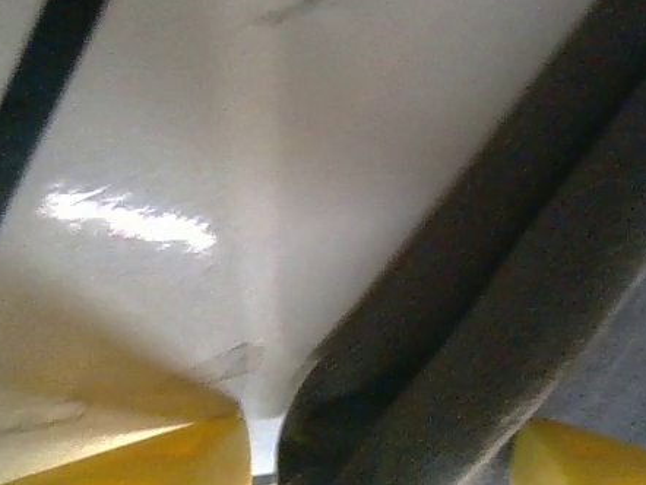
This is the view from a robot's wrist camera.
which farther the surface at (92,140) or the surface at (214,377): The surface at (214,377)
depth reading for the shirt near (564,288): 75 mm
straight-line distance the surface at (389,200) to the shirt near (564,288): 27 mm
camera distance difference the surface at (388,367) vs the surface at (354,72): 35 mm
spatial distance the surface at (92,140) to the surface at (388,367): 59 mm
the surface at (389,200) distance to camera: 74 mm
